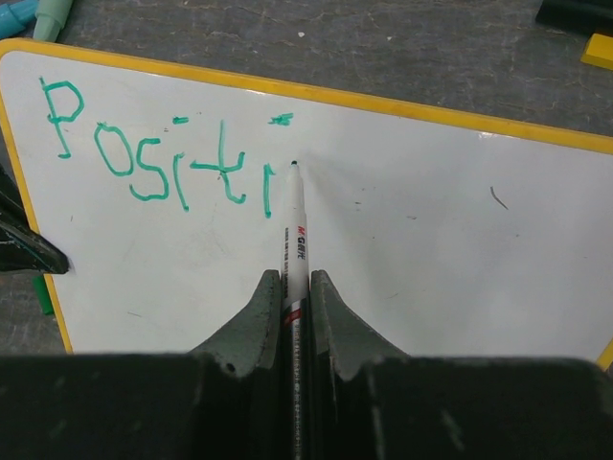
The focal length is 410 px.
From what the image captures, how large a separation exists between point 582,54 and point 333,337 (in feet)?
1.514

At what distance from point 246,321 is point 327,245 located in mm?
128

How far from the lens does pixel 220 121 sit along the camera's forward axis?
0.206 m

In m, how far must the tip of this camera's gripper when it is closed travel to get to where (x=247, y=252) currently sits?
0.095

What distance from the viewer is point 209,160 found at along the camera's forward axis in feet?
0.715

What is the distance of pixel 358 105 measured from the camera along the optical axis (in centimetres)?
18.5

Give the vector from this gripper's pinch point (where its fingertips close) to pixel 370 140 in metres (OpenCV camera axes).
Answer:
(0.031, -0.059, 0.041)

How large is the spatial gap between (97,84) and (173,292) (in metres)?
0.131

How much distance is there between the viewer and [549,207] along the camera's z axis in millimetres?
182

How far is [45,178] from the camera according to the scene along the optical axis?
25.1cm

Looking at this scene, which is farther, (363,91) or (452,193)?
(363,91)

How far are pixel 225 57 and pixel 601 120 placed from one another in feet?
1.285

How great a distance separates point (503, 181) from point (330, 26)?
35.3 cm

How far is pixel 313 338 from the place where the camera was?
102mm

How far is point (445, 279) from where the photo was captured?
0.691 feet

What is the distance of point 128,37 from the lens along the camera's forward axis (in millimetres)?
501

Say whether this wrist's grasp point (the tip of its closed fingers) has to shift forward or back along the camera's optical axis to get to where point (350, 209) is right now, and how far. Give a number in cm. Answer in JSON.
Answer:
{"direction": "forward", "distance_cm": 5.9}

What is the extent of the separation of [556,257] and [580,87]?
0.298 m

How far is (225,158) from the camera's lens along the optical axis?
8.46 inches

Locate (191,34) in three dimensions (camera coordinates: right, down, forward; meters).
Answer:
(-0.137, -0.233, 0.489)

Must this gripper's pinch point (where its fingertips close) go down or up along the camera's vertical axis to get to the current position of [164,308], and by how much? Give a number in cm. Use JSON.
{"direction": "down", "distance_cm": 3.5}

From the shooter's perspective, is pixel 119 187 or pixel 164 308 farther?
pixel 164 308

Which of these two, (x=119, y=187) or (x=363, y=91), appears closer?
(x=119, y=187)

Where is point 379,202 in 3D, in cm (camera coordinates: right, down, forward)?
(3.6, -1.3, 20.3)

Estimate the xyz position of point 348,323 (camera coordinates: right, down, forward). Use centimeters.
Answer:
(1.0, 2.2, 9.6)

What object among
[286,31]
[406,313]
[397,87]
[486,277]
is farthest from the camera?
[286,31]

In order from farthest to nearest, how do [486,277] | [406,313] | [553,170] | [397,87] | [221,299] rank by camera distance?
[397,87] → [221,299] → [406,313] → [486,277] → [553,170]
